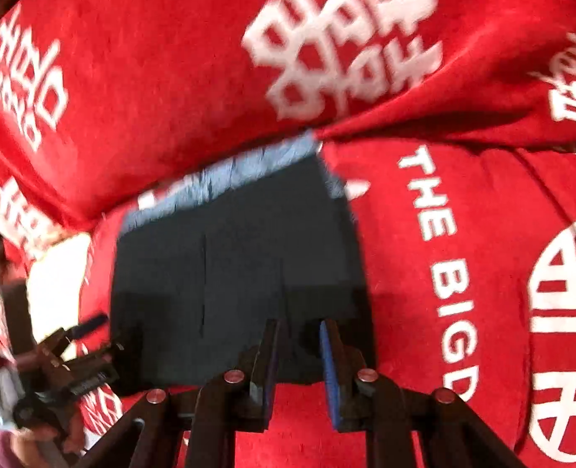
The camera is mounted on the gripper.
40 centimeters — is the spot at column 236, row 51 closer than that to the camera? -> Yes.
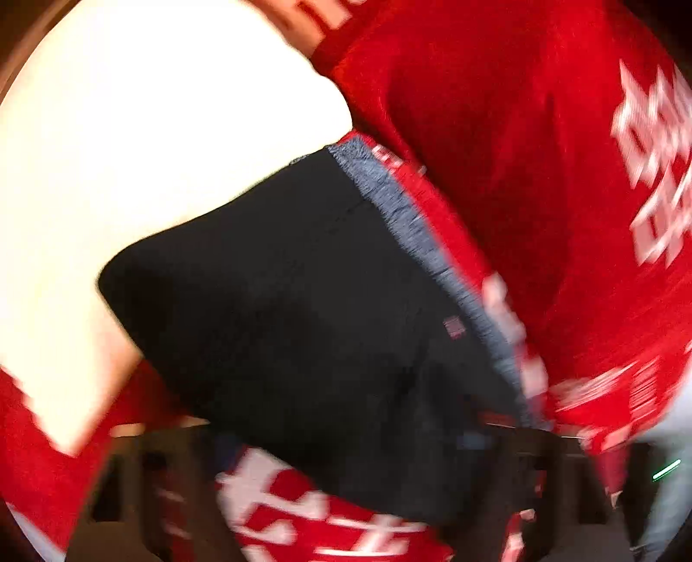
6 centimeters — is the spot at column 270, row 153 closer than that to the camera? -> No.
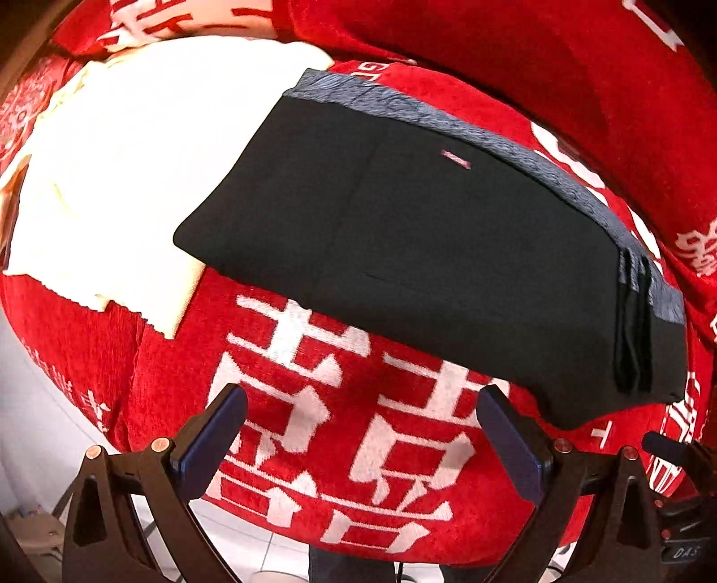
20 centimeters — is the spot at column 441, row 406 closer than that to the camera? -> Yes.
